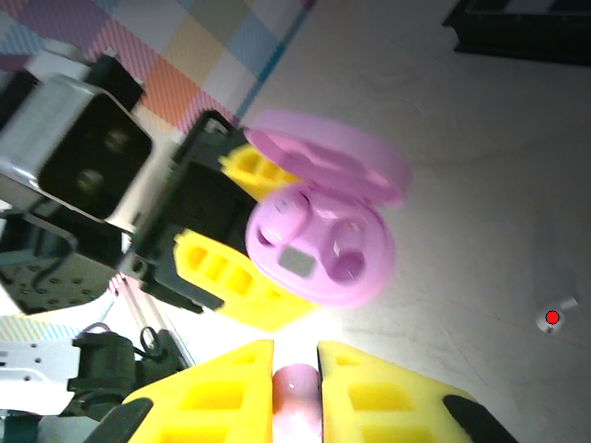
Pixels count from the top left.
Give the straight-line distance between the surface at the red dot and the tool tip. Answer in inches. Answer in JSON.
{"result_in": 9.5}

